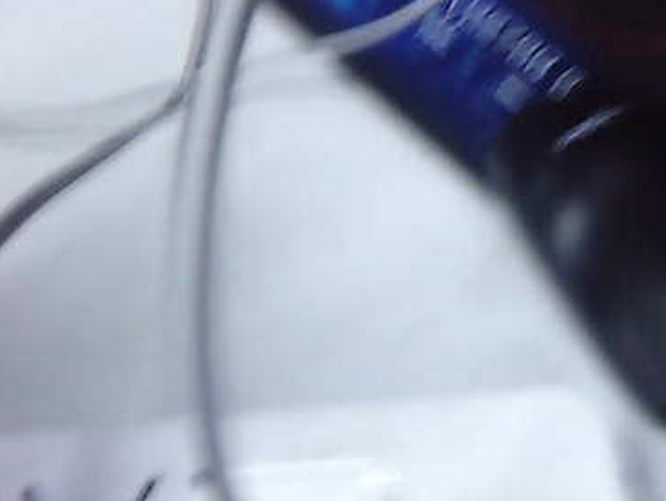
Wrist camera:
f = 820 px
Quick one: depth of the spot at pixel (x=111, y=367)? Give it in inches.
Approximately 10.3 in.

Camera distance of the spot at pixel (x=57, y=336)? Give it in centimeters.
27.0 cm or so.

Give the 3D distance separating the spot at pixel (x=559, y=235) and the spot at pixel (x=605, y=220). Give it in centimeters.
About 1.3 cm.

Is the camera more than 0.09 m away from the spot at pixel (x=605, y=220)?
Yes.

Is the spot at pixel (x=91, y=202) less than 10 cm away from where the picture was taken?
No.

